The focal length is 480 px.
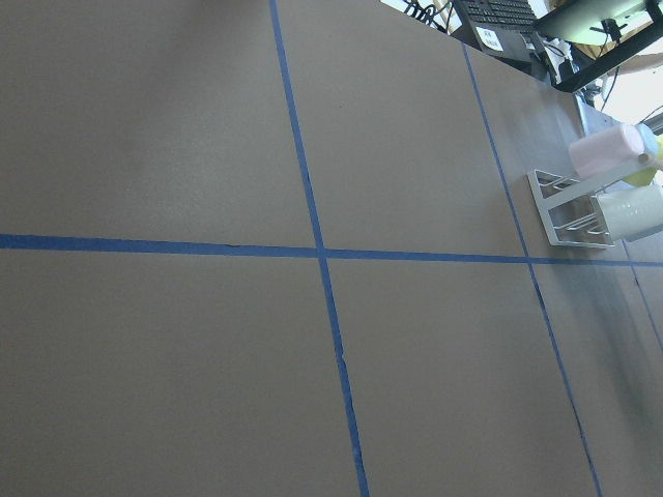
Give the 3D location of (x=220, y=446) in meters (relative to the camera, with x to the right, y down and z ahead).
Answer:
(-0.082, 0.143, 0.353)

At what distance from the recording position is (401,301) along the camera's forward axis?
523mm

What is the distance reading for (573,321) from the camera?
2.445 feet

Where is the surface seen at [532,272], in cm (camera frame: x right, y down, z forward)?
(30.0, 3.2, 71.9)

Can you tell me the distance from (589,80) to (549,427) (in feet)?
3.00

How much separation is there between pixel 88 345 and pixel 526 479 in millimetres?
492

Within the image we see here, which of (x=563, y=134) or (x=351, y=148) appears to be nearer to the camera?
(x=351, y=148)

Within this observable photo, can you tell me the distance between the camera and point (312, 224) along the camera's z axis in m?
0.48

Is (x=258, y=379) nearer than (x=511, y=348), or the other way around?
(x=258, y=379)

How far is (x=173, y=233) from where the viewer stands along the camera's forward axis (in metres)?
0.39

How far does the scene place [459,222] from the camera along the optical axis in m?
0.64

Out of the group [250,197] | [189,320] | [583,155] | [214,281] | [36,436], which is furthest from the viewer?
[583,155]

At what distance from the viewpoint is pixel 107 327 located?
33.3cm

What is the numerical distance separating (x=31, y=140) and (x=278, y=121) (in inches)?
9.04

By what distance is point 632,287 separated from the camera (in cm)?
93.9

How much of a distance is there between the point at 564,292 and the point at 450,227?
267 millimetres

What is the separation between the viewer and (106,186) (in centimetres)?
36.5

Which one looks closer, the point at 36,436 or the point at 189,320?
the point at 36,436

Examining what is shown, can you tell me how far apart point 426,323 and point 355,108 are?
10.69 inches

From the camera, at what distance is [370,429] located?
441mm

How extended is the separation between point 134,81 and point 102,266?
0.17 m

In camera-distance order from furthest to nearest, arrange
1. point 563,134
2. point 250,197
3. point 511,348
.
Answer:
point 563,134
point 511,348
point 250,197

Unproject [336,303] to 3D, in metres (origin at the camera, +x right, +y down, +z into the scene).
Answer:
(0.004, 0.051, 0.465)
